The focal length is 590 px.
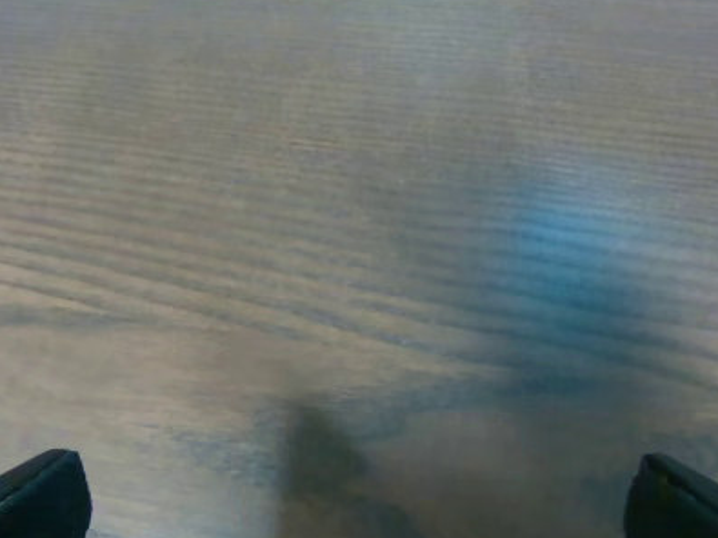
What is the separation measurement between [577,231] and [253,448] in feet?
0.424

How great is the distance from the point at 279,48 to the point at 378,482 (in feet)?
0.603

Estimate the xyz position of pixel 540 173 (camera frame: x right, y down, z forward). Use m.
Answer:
(0.066, -0.035, 0.217)

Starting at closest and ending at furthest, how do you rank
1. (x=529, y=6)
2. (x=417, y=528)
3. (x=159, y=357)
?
(x=417, y=528), (x=159, y=357), (x=529, y=6)

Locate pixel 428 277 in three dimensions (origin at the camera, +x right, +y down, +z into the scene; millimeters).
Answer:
(23, 3, 200)

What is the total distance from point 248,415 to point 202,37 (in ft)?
0.568

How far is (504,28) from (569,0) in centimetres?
3.3

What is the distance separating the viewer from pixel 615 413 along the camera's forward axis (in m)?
0.175

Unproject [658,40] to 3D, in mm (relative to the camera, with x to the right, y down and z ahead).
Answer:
(123, -94, 243)

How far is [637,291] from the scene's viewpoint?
19.3 cm

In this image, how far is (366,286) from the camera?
0.657ft

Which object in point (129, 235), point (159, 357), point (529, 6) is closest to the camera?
point (159, 357)

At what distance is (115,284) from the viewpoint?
0.680ft

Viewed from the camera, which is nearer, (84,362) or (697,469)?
(697,469)

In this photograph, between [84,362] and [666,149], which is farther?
[666,149]

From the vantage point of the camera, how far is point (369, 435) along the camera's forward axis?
0.177 metres

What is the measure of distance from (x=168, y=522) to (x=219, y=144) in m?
0.139

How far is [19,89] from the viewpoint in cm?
25.6

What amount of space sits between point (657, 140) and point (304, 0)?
163 millimetres

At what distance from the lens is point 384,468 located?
0.173m

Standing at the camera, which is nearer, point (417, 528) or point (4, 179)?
point (417, 528)

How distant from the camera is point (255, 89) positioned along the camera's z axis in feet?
0.806

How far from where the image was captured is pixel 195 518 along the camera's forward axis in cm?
16.9
